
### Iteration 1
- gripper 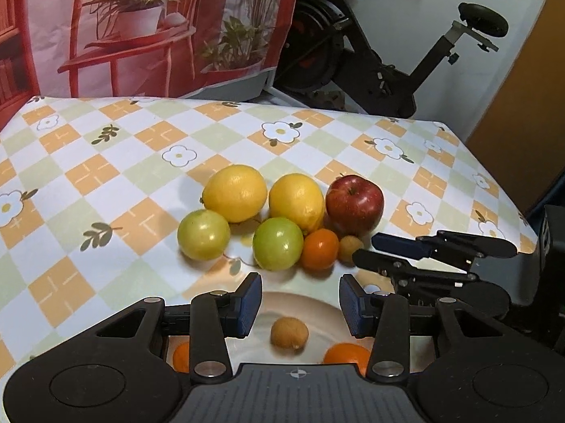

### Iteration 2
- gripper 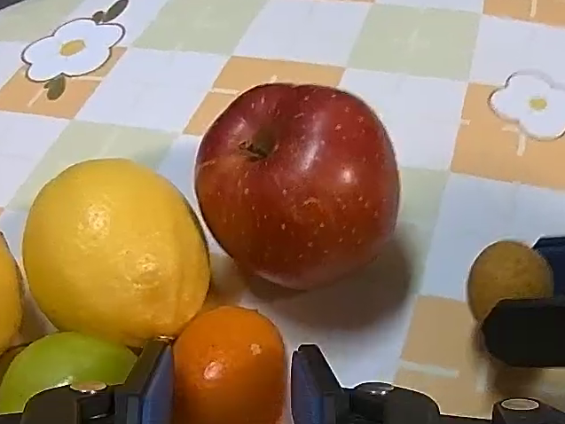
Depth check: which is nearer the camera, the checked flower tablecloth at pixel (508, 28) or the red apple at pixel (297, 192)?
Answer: The red apple.
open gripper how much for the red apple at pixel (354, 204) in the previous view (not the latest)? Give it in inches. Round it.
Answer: 2 inches.
